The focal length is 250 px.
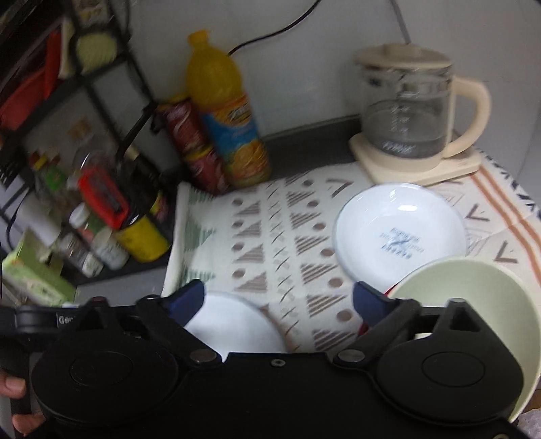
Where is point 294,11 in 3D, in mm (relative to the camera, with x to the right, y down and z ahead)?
(27, -342, 297)

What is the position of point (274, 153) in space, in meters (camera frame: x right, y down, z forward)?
(-0.006, -0.135, 0.470)

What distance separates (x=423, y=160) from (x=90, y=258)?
59.3 centimetres

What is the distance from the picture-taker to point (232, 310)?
0.265 meters

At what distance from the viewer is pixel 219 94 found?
1.035 feet

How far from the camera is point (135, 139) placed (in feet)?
1.242

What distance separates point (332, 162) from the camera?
0.428 metres

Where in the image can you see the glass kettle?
(405, 111)

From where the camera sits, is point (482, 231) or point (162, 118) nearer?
point (482, 231)

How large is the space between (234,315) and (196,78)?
0.314 meters

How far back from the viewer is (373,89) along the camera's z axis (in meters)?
0.286

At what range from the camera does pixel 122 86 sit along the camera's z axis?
1.074 ft

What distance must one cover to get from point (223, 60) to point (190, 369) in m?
0.362

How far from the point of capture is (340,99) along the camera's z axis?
0.429m

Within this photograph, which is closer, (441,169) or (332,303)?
(332,303)

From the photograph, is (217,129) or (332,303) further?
(217,129)

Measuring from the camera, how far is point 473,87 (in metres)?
0.224

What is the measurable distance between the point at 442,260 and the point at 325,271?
0.158 metres
